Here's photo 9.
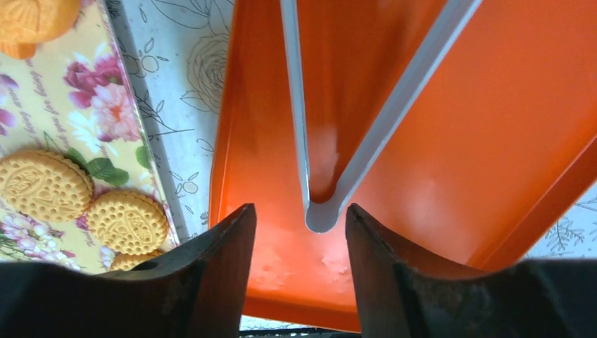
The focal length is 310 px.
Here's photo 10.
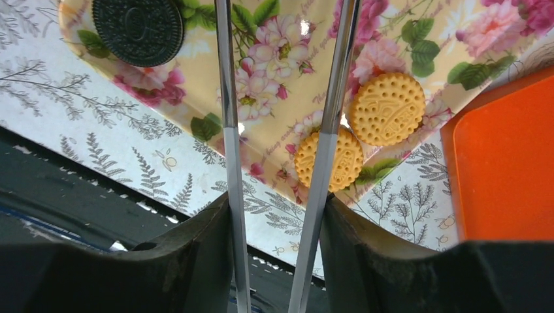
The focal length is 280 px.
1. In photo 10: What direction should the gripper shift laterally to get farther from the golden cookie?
left
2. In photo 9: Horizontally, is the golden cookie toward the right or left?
left
